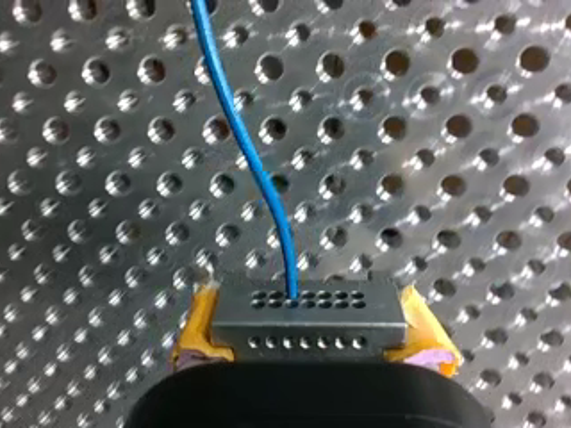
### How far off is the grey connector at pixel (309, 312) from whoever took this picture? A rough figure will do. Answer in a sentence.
The camera is 12cm from the grey connector at pixel (309, 312).

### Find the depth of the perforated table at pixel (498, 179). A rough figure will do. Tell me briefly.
Roughly 18cm from the viewpoint.

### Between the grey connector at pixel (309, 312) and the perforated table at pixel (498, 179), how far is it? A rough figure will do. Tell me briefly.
10cm

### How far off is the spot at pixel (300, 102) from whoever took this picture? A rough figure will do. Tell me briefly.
About 18cm.

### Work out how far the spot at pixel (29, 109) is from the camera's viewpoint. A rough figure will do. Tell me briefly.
Around 20cm.

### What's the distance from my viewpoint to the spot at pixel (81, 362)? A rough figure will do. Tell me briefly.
24cm or so.

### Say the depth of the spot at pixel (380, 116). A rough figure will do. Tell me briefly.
About 18cm from the camera.

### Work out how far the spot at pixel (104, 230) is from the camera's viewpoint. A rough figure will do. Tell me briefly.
Looks like 21cm.

